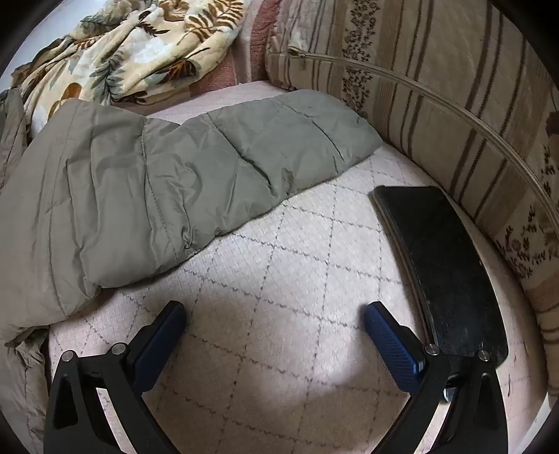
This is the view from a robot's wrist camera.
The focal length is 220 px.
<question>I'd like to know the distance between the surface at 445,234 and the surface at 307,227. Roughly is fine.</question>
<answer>Approx. 0.11 metres.</answer>
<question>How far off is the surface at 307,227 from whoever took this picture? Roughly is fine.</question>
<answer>Approx. 0.14 metres.</answer>
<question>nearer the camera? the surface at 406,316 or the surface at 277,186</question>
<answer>The surface at 406,316.</answer>
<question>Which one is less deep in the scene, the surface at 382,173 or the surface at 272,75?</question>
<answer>The surface at 382,173.</answer>
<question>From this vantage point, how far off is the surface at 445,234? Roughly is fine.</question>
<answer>Approx. 0.12 metres.</answer>
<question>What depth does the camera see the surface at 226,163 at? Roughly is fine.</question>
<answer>Approx. 0.15 metres.</answer>
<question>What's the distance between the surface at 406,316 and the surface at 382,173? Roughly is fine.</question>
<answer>Approx. 0.13 metres.</answer>
